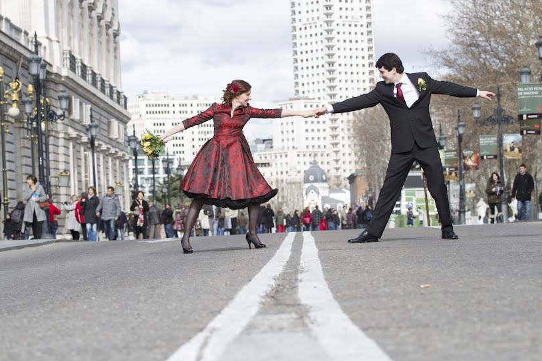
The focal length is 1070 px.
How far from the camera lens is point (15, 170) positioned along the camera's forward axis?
42591 mm

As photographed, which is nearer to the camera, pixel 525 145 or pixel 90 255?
pixel 90 255

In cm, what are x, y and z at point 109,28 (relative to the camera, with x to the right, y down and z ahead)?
(-1046, -986, 6952)

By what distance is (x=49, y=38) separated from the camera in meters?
48.5

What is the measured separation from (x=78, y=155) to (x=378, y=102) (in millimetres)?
43147

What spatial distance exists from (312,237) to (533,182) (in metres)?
16.0

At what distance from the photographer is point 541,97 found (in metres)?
34.6

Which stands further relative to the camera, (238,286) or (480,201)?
(480,201)

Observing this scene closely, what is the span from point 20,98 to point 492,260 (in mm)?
36280

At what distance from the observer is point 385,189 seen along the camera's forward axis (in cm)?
1197

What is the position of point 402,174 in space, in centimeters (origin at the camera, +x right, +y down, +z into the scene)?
(147, -7, 1196)

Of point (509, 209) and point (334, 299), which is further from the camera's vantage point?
point (509, 209)

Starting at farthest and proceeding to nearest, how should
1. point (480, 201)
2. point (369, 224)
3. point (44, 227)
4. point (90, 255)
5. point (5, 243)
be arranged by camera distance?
point (480, 201) → point (44, 227) → point (5, 243) → point (90, 255) → point (369, 224)

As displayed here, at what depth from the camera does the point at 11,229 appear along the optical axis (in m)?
33.6

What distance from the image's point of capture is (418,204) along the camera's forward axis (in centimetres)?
7716

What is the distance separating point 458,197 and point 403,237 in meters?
54.3

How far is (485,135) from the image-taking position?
1766 inches

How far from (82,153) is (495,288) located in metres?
49.6

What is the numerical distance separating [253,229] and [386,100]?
6.97 feet

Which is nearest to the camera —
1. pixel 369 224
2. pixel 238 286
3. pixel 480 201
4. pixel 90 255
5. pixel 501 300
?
pixel 501 300

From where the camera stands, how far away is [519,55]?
45.7 metres

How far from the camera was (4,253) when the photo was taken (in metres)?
19.4

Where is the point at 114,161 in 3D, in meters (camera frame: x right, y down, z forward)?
(-9.77, -1.16, 66.90)
